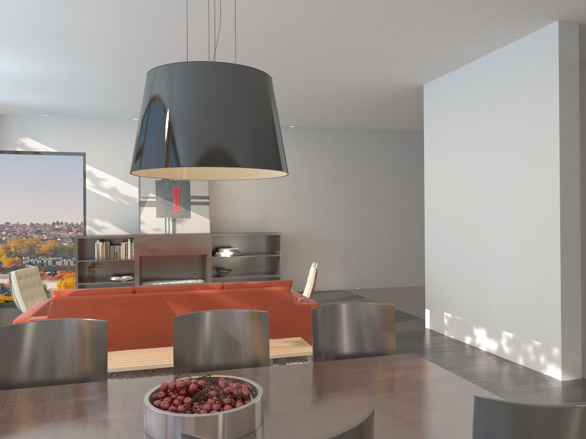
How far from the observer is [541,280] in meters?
4.64

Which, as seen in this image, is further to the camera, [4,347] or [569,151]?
[569,151]

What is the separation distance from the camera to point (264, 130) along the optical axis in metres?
1.69

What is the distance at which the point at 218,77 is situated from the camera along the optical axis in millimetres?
1625

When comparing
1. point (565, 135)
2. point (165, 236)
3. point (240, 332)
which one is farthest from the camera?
point (165, 236)

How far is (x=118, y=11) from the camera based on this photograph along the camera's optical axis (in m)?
4.18

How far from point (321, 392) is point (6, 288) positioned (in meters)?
7.99

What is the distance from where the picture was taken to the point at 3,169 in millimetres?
8425

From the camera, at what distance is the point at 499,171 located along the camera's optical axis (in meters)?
5.18

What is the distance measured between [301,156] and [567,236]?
233 inches

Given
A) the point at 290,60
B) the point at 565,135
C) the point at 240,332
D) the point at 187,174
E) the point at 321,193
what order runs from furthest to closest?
1. the point at 321,193
2. the point at 290,60
3. the point at 565,135
4. the point at 240,332
5. the point at 187,174

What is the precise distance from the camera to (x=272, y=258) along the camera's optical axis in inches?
372

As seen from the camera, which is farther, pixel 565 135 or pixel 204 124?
pixel 565 135

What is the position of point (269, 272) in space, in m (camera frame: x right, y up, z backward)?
(-0.43, -1.07, -9.38)

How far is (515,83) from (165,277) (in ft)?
19.6

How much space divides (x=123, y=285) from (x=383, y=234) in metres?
5.04

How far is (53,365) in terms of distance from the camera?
2.37 meters

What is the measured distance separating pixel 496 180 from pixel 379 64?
1.80 meters

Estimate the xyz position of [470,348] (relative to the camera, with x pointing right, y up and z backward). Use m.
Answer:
(1.92, -1.45, -5.49)

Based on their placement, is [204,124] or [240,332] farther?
[240,332]

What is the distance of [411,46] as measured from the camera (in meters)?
5.09

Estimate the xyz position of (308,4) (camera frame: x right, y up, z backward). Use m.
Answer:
(0.12, 1.69, -4.07)

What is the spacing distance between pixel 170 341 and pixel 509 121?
385 cm
